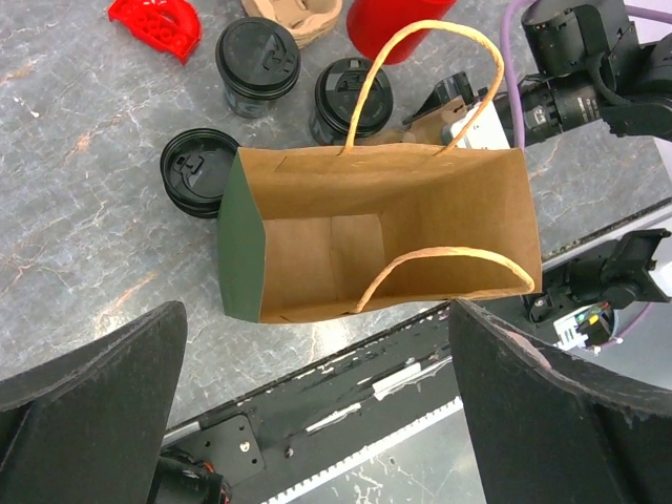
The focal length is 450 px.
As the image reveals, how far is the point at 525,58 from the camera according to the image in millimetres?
709

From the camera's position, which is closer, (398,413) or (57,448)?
(57,448)

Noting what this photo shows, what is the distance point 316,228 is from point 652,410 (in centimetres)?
50.3

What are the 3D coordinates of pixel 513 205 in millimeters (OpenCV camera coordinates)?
(134, -35, 346)

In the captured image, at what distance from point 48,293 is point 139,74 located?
27.1 centimetres

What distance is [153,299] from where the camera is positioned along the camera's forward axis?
19.78 inches

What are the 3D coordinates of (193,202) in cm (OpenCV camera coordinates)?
(-15.4, -5.4, 48.4)

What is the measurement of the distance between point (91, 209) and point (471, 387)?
1.601 feet

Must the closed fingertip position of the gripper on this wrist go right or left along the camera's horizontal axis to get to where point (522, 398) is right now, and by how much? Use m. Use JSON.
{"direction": "right", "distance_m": 0.046}

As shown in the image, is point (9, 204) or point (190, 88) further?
point (190, 88)

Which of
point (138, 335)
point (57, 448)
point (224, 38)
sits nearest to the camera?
point (57, 448)

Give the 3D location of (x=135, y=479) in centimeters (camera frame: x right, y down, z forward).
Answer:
(-4.8, 5.5, 10.6)

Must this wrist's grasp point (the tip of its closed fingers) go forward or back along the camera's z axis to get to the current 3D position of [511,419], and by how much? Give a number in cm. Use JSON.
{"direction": "back", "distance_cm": 4.8}

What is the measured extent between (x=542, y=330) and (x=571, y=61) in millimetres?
392

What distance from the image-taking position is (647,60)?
0.388m

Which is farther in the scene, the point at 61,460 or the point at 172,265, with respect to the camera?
the point at 172,265

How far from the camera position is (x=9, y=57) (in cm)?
48.6

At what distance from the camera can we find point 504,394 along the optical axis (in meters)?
0.104

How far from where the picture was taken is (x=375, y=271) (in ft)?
1.868

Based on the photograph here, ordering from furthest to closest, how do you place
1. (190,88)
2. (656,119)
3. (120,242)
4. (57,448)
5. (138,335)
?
1. (190,88)
2. (120,242)
3. (656,119)
4. (138,335)
5. (57,448)

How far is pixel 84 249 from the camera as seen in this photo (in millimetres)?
487

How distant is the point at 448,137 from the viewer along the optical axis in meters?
0.420

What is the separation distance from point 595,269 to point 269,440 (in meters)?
0.485

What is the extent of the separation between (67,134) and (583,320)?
2.390 ft

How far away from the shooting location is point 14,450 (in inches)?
2.52

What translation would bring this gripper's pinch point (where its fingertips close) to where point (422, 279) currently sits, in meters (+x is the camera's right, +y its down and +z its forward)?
(0.093, 0.009, 0.309)

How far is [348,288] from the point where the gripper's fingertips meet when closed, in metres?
0.413
